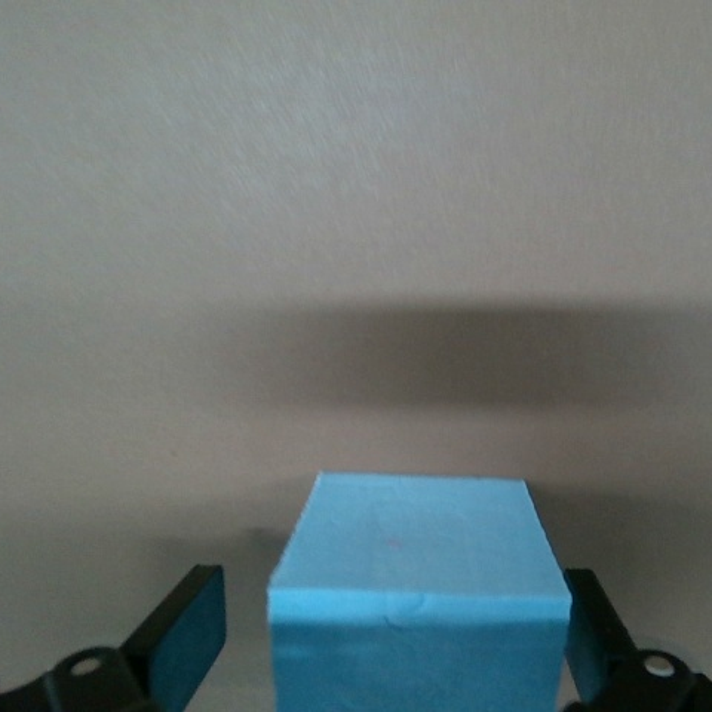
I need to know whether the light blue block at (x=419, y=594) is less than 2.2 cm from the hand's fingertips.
No.

